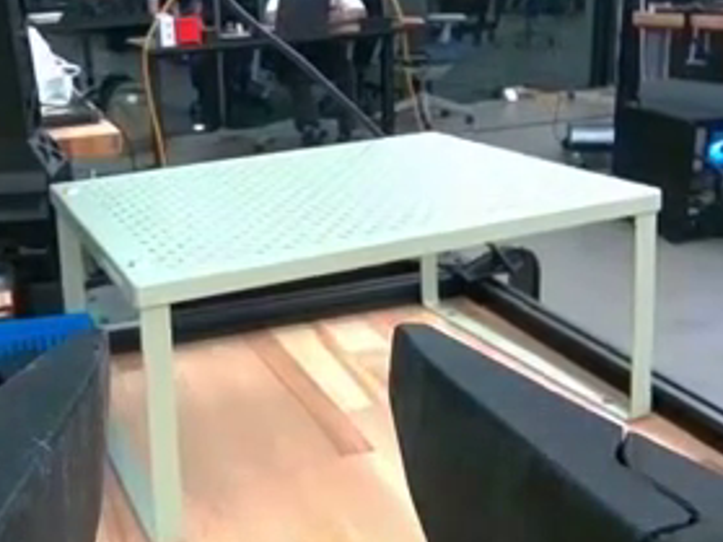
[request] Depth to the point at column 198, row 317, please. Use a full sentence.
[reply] From where the picture was taken, the point at column 198, row 317 is about 0.691 m away.
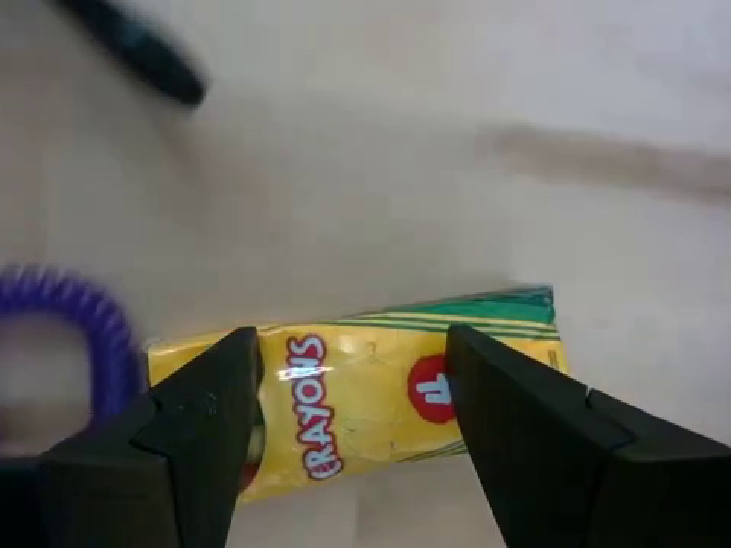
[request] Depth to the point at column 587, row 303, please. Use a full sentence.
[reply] From where the picture was taken, the point at column 587, row 303 is about 0.145 m away.
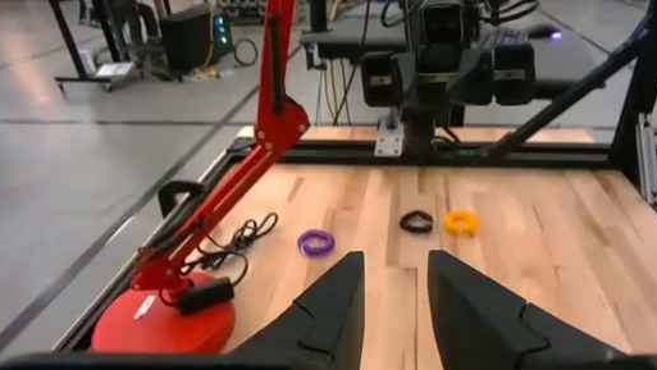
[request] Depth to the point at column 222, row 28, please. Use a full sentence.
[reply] From where the picture was taken, the point at column 222, row 28 is about 5.160 m away.
